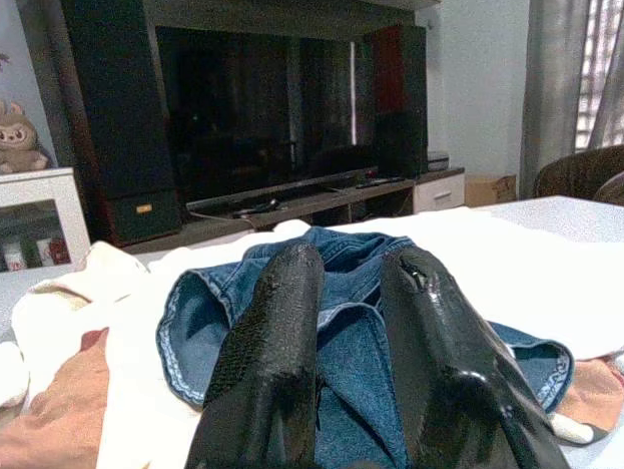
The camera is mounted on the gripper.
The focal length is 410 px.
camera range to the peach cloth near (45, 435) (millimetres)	242
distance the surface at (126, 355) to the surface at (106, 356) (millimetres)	16
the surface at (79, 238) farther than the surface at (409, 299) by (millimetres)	1150
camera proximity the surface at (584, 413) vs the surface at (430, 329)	surface at (430, 329)
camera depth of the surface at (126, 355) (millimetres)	323
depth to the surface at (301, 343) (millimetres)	65
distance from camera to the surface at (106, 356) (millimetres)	324
